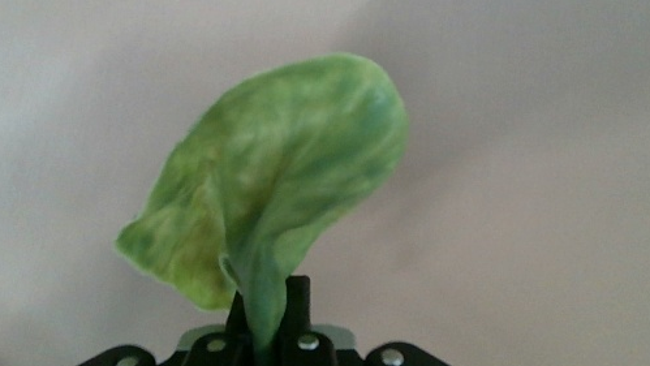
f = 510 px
Q: Figure out the length of the leaf.
A: 4.0 centimetres
B: 9.0 centimetres
C: 6.0 centimetres
A: B
Q: I need the width of the leaf.
A: 8.6 centimetres
B: 4.9 centimetres
C: 2.8 centimetres
D: 15.2 centimetres
A: B
Q: What's the distance to the leaf from the camera position?
A: 14.0 centimetres
B: 24.1 centimetres
C: 8.1 centimetres
D: 41.6 centimetres
A: A
